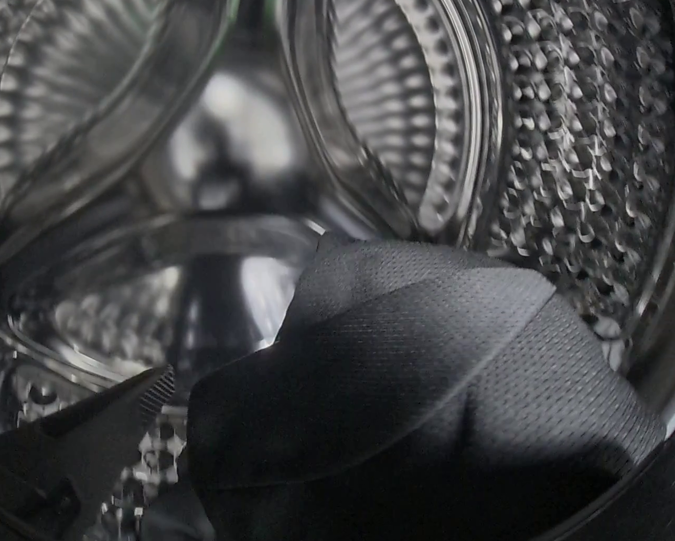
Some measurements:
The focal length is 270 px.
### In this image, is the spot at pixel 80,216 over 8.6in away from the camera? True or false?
false

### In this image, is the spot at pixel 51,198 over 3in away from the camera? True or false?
true

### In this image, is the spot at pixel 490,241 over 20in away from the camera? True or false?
false

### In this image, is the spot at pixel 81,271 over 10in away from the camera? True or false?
false

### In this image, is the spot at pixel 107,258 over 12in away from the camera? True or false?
false

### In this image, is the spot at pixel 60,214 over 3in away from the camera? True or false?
true

